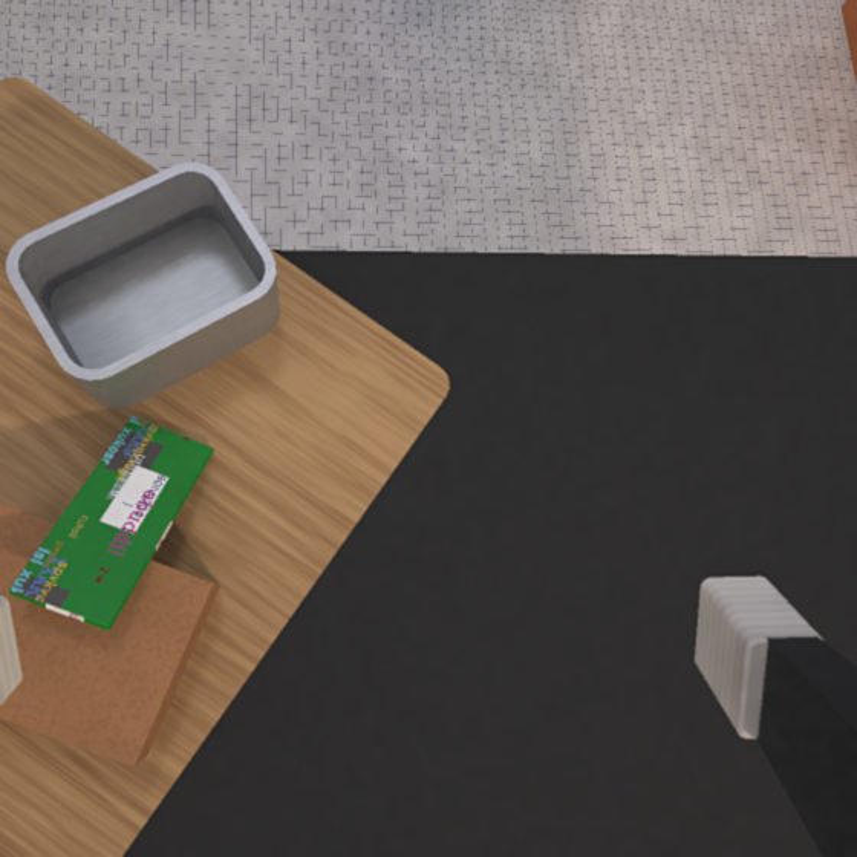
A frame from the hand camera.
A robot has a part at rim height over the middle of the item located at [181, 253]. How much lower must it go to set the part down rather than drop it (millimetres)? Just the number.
50

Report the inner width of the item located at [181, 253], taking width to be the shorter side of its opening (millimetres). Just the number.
74

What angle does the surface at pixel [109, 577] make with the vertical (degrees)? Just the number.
63

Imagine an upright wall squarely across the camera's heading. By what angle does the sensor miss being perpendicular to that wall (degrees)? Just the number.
16

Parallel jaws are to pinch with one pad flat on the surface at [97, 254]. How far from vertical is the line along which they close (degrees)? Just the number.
90

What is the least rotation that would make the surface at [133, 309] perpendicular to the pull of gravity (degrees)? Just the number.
0

